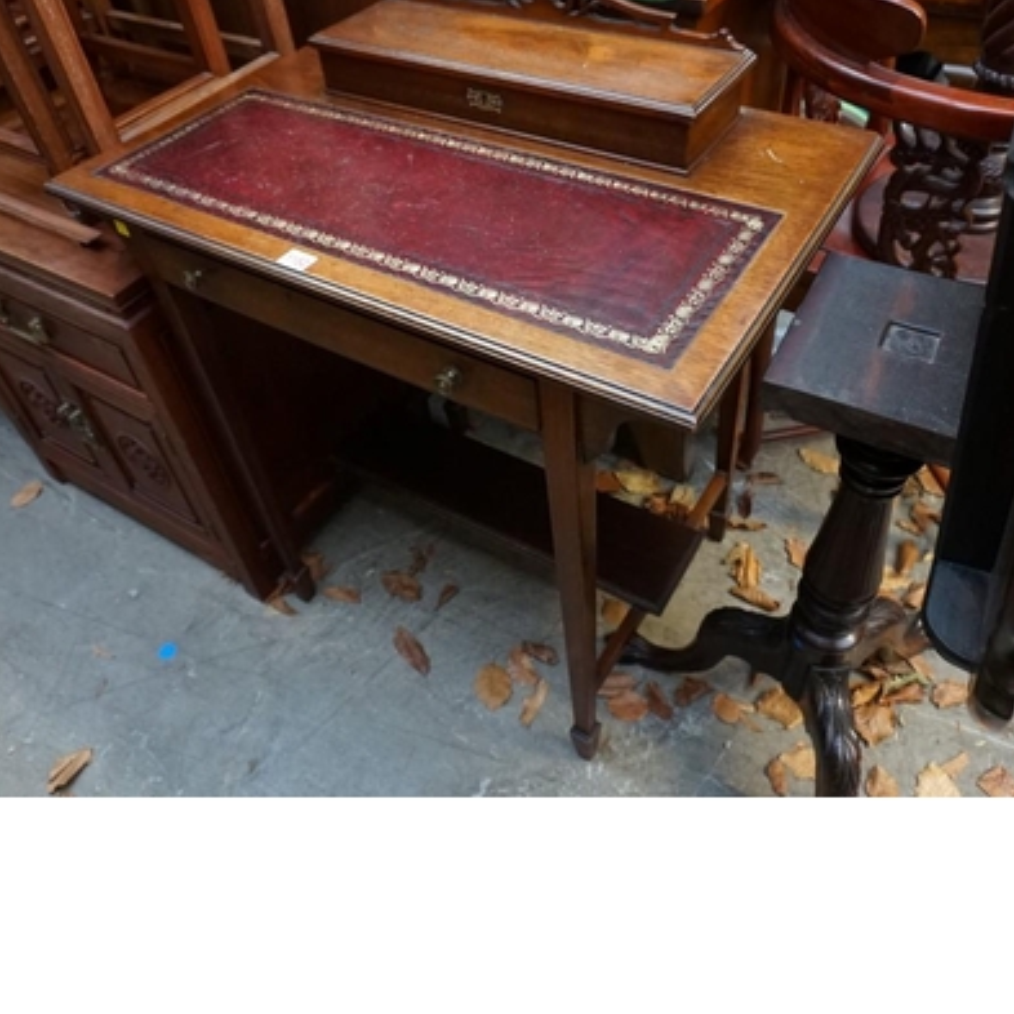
the red leather desk top near column 465, row 215 length (mm)	642
